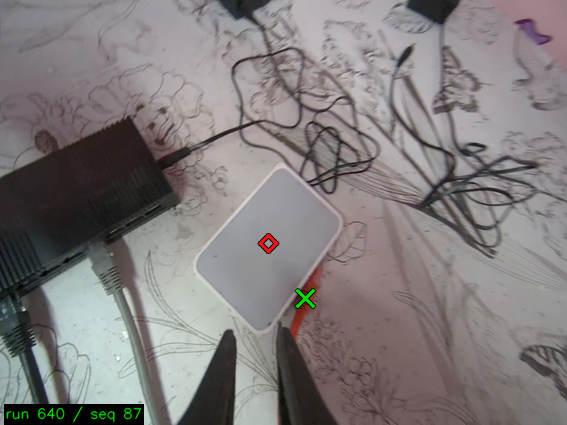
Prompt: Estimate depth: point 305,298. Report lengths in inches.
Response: 7.1 inches

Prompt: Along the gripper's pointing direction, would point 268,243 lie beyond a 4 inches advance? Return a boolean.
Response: false

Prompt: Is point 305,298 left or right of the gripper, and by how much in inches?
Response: 1.5 inches to the right

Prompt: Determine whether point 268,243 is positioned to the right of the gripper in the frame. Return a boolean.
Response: true

